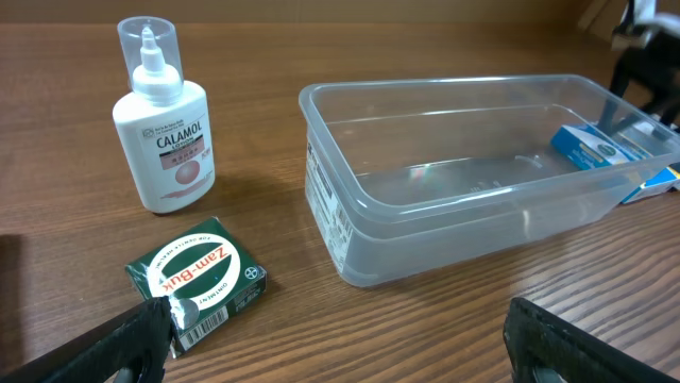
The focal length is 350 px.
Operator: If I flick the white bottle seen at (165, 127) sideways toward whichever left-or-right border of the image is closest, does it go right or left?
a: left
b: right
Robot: a: left
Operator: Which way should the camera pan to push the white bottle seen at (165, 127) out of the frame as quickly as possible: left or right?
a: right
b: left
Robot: a: right
